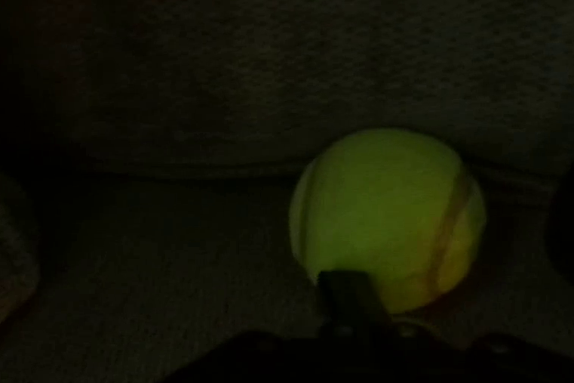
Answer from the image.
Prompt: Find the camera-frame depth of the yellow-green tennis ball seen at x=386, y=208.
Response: 15.9 centimeters

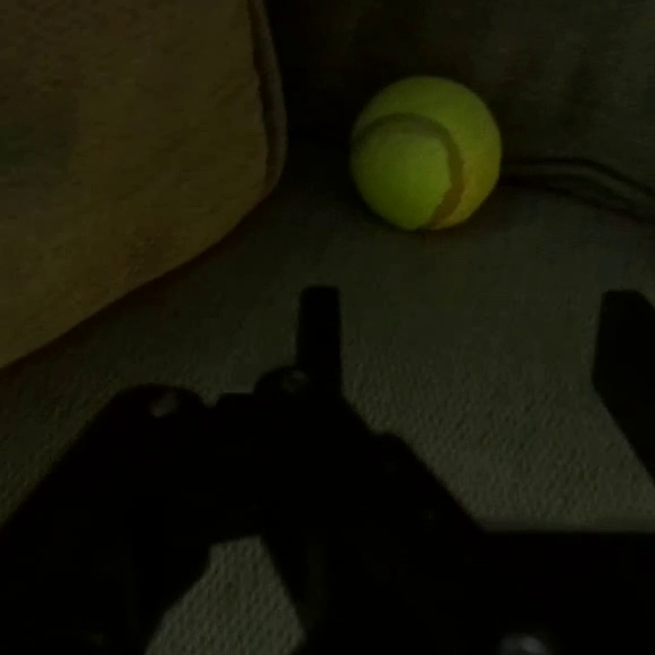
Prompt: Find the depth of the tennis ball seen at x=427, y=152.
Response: 32.9 centimeters

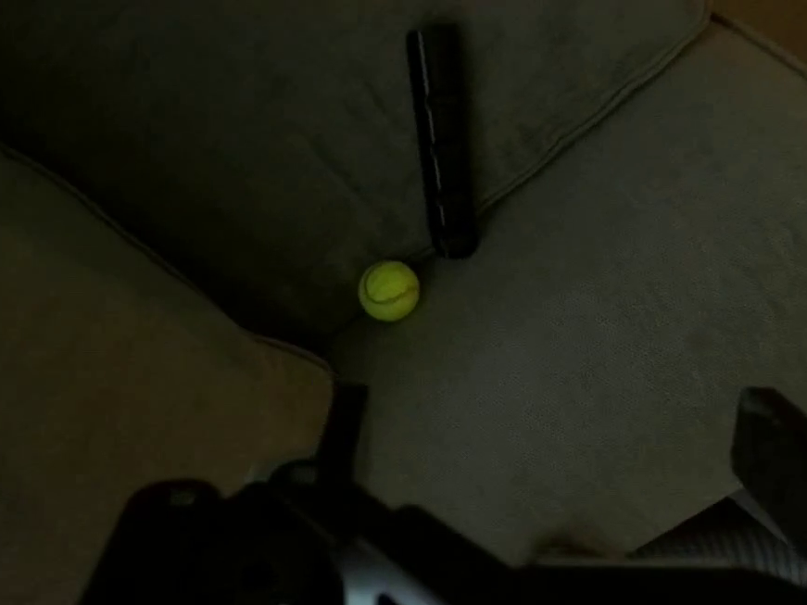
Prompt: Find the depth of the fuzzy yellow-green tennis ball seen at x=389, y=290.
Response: 68.1 centimeters

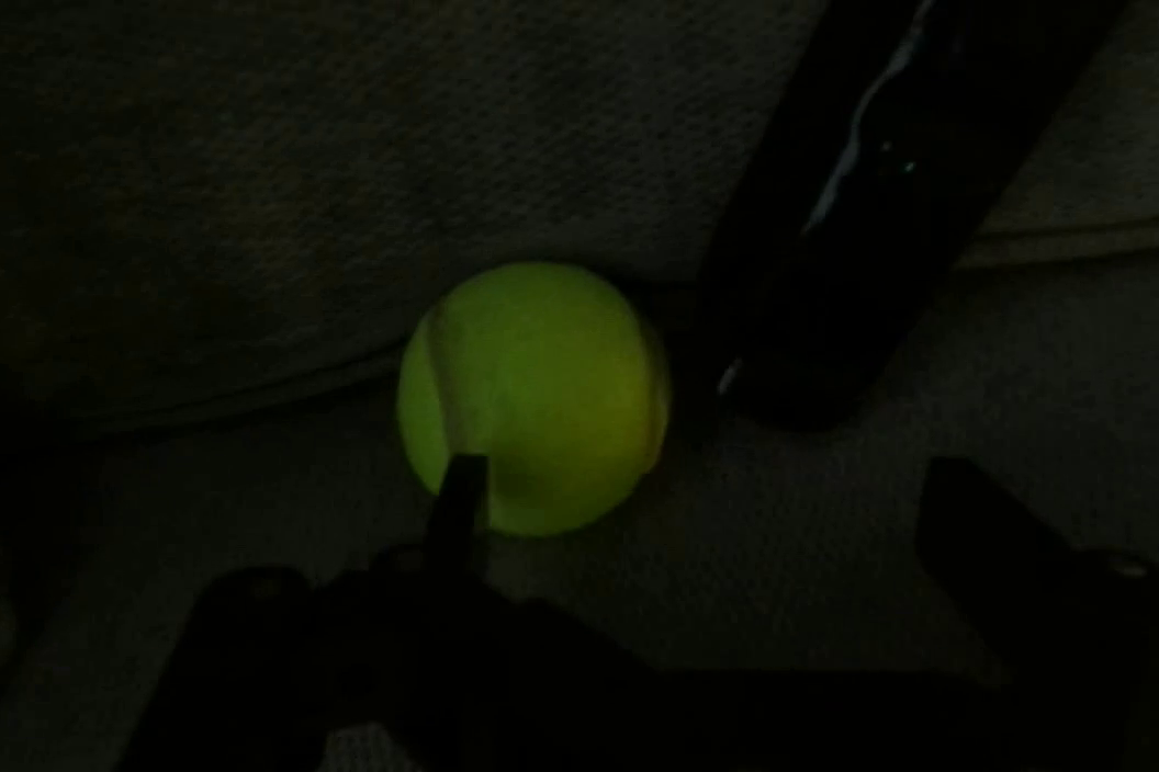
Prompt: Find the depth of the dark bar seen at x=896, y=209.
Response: 15.4 centimeters

